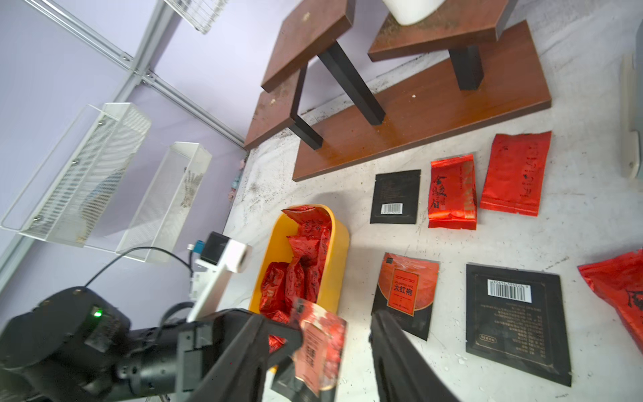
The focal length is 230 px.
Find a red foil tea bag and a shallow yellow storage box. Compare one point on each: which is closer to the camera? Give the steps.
Red foil tea bag: pixel (512, 189), depth ≈ 27.1 cm
Shallow yellow storage box: pixel (278, 252), depth ≈ 45.9 cm
Depths: 27.1 < 45.9
Closer to the camera: red foil tea bag
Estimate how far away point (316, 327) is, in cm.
22.6
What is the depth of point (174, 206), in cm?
60.5
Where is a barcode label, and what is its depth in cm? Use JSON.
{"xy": [501, 289], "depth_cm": 24.6}
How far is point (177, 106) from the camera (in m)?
0.77
